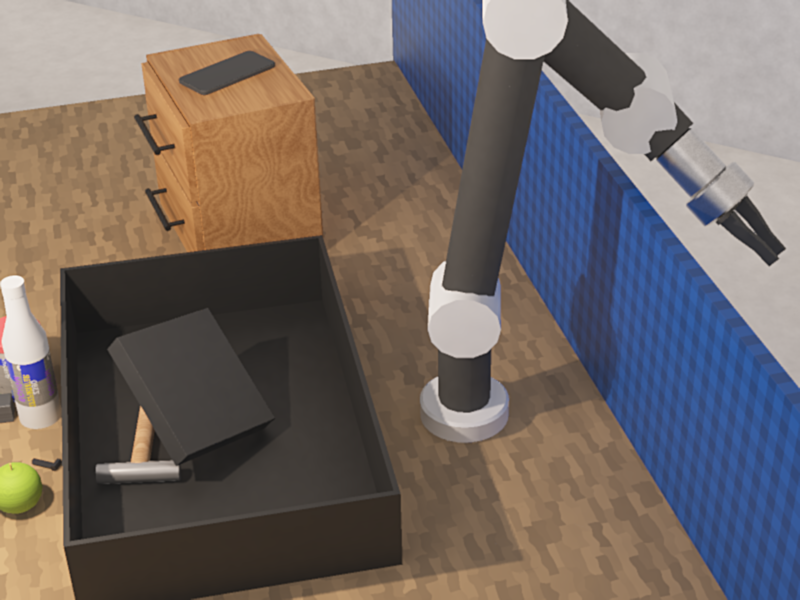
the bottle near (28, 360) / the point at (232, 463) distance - 31 centimeters
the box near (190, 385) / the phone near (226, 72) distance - 59 centimeters
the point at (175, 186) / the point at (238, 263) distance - 23 centimeters
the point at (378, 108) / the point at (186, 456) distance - 113 centimeters
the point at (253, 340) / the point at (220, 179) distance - 26 centimeters
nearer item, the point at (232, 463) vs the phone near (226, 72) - The point at (232, 463)
